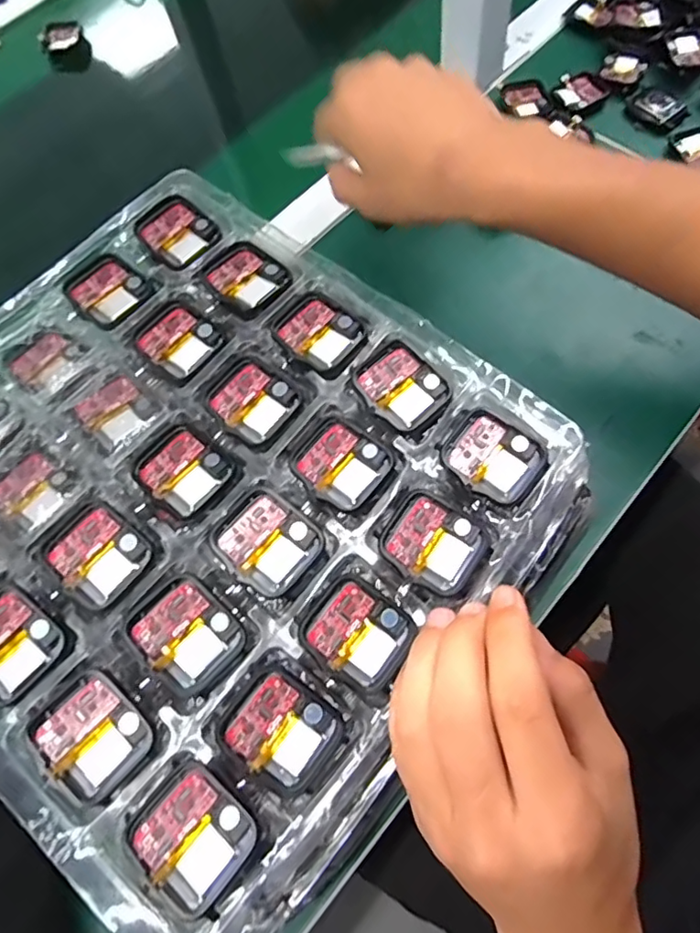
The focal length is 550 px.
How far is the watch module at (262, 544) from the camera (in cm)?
24.3
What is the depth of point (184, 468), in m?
0.258
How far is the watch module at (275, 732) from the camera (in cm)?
22.1
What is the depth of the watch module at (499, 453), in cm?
25.8
